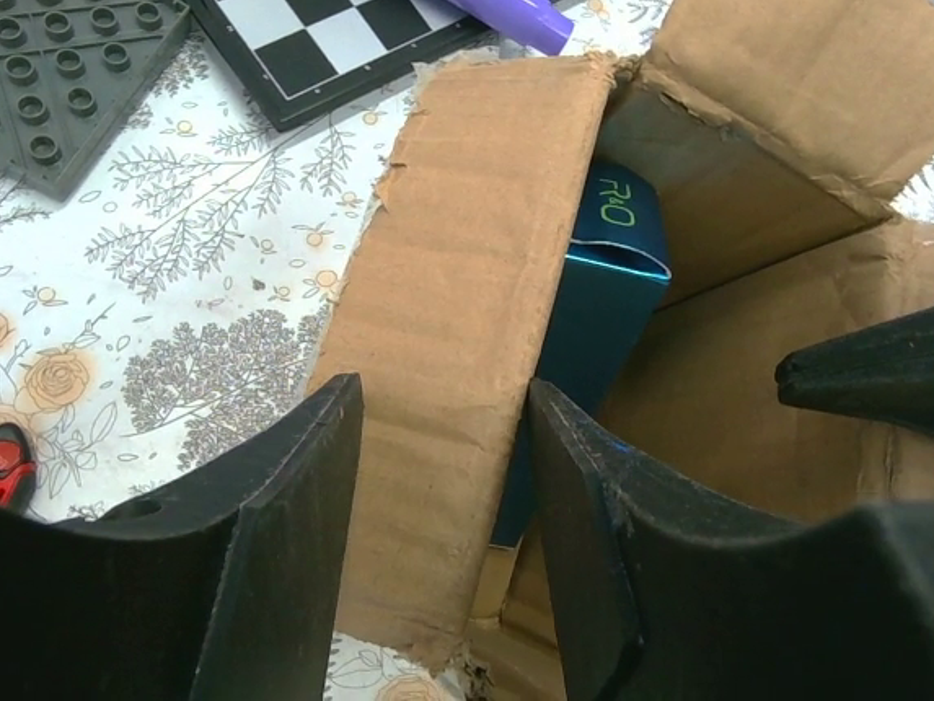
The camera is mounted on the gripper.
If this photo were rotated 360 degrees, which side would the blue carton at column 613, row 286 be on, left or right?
right

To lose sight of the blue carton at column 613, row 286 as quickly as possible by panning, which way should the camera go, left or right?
left

